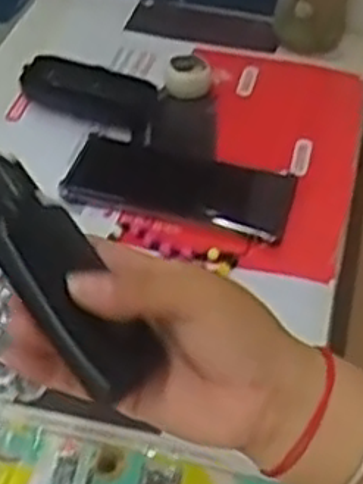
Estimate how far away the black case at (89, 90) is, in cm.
72.6
